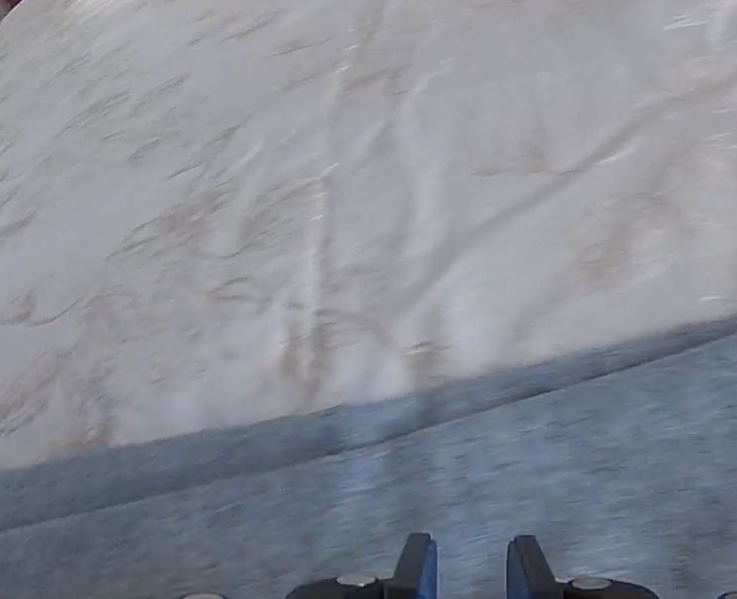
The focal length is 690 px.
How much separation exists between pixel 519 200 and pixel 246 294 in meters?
0.145

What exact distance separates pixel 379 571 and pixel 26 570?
0.183 m

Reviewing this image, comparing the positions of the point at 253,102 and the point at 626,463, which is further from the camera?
the point at 253,102

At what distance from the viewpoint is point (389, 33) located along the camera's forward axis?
509 millimetres

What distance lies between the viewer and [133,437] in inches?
12.79

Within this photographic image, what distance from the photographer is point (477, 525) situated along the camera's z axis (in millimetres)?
233

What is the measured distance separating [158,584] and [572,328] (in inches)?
7.86

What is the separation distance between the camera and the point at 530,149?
354 millimetres

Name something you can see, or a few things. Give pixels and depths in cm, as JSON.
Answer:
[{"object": "pants", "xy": [641, 458], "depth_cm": 22.6}, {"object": "wide bed", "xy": [452, 91], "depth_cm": 41.6}]

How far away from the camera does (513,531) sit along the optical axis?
0.227 metres

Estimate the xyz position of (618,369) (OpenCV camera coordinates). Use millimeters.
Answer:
(94, 26, 253)

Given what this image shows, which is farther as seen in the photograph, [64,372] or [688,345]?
[64,372]

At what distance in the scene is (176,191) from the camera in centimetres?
46.3

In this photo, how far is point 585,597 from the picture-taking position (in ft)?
0.288

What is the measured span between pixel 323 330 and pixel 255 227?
101 mm

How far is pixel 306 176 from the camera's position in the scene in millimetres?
411

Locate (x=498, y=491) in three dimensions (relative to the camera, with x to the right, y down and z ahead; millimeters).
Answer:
(45, 68, 239)

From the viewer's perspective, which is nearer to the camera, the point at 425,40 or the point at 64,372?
the point at 64,372
